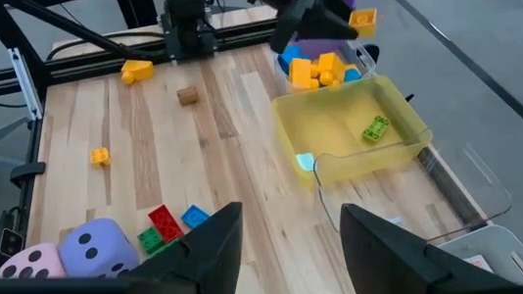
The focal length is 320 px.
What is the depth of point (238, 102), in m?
0.72
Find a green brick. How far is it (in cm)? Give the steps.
Pixel: (374, 130)
Opposite edges: (367, 141), (386, 118)
Apparent size = sqrt((386 - 367)^2 + (141 - 118)^2) = 30 px
Actual size: about 6.4 cm
Distance from the camera = focal length * actual size / apparent size = 320 * 6.4 / 30 = 68.3 cm
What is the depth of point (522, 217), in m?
1.46
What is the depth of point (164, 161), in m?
0.63
